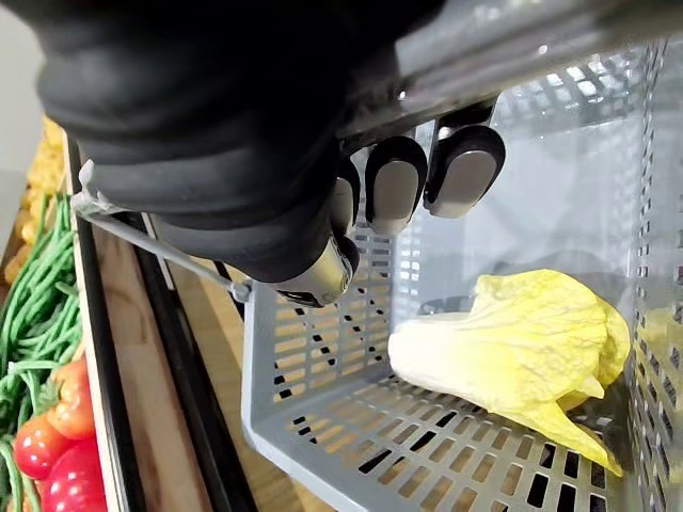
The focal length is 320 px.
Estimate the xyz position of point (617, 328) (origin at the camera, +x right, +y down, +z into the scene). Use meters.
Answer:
(0.199, 0.044, 0.225)

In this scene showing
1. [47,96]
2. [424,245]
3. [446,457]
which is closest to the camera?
[47,96]

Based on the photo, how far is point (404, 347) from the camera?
309 mm

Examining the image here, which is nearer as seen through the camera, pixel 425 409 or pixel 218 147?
pixel 218 147

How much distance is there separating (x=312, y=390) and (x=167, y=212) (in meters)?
0.267

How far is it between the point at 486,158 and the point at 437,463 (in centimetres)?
20.9

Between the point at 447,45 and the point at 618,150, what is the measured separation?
0.292 m

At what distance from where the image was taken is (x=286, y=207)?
6.6cm

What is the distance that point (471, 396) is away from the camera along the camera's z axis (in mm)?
256

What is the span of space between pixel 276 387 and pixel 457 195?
226mm

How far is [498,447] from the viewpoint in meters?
0.232

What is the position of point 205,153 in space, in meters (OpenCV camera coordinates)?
(-0.021, -0.018, 0.052)

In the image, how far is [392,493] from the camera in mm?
194

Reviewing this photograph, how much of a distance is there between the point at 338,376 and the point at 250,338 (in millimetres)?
109

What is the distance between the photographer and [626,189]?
0.246m

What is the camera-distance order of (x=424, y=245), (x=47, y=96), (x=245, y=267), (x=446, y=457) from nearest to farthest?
(x=47, y=96)
(x=245, y=267)
(x=446, y=457)
(x=424, y=245)

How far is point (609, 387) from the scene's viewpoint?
0.236 metres

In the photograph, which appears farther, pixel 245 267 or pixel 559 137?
pixel 559 137

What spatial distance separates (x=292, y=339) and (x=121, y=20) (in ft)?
0.857

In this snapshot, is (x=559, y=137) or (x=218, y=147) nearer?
(x=218, y=147)

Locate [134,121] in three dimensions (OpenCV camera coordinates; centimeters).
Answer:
(-2.8, -2.1, 4.6)

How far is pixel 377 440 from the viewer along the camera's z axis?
0.246 m

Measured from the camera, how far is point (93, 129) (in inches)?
1.97
